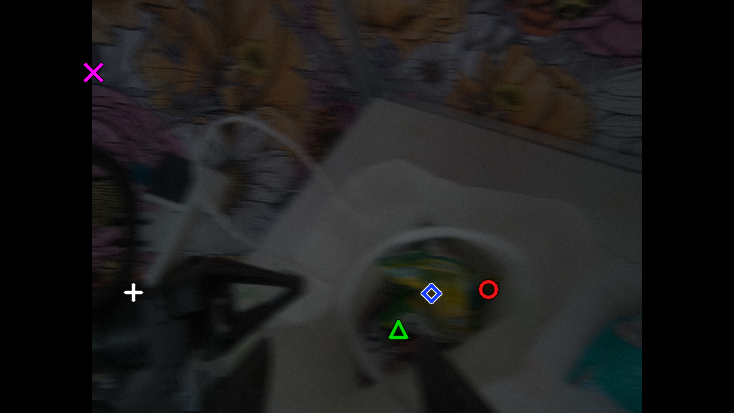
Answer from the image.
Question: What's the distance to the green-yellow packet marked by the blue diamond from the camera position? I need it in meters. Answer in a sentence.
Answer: Seen from the camera, the green-yellow packet marked by the blue diamond lies at a depth of 0.257 m.

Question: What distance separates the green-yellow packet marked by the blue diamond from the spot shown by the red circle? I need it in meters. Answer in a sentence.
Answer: The 3D distance between the green-yellow packet marked by the blue diamond and the spot shown by the red circle comes to 0.124 m.

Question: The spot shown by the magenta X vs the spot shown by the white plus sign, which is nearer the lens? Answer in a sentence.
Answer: Of the spot shown by the magenta X and the spot shown by the white plus sign, the camera is closer to the spot shown by the white plus sign.

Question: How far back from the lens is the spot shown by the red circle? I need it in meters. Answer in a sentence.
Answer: The estimated depth of the spot shown by the red circle from the camera is 0.332 m.

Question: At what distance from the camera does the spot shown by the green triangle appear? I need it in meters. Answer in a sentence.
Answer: Seen from the camera, the spot shown by the green triangle lies at a depth of 0.298 m.

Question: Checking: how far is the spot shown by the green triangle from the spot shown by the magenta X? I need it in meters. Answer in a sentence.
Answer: Taking depth into account, the spot shown by the green triangle and the spot shown by the magenta X are 0.535 m apart.

